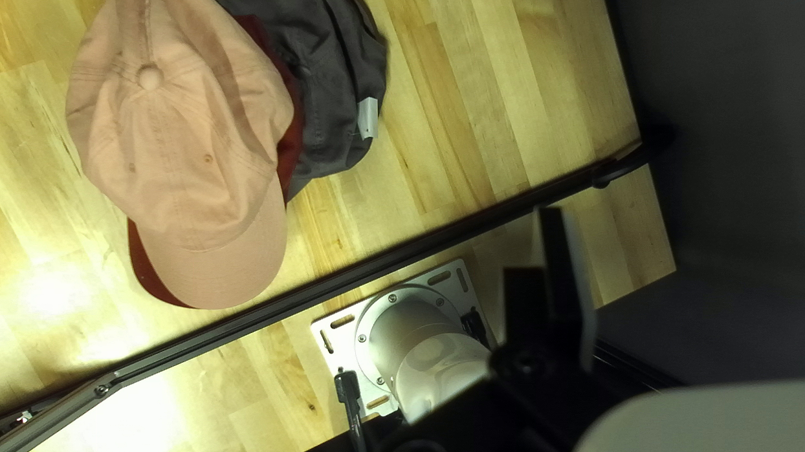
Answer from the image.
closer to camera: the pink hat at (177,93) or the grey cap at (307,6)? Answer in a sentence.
Measured from the camera, the closer of the pink hat at (177,93) and the grey cap at (307,6) is the pink hat.

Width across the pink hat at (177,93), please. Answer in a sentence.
The physical width of the pink hat at (177,93) comes out to 16.6 cm.

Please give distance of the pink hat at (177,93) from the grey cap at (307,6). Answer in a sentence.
The direct distance between the pink hat at (177,93) and the grey cap at (307,6) works out to 15.7 cm.

